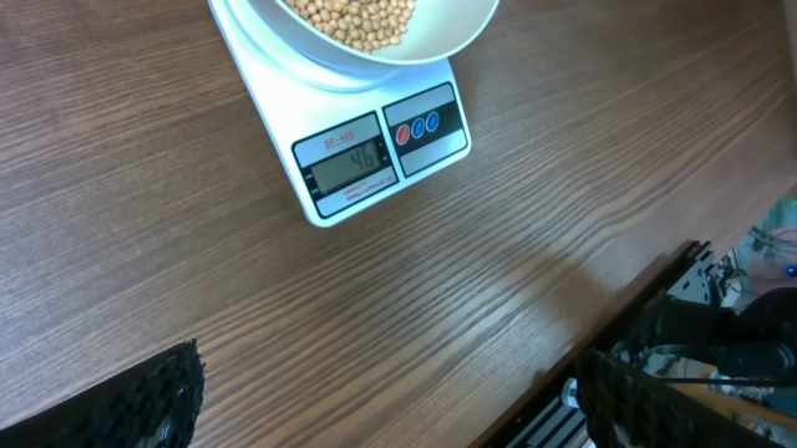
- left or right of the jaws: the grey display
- left
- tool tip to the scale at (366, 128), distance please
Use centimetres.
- ~21.5 centimeters
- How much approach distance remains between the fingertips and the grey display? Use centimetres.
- ~20.2 centimeters
